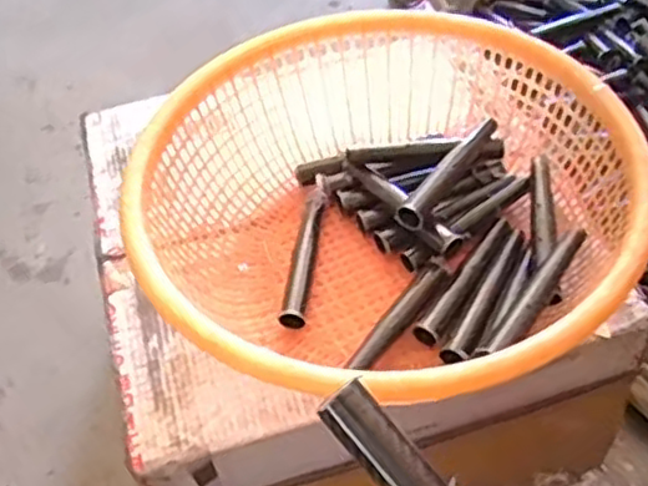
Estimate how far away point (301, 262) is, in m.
0.71
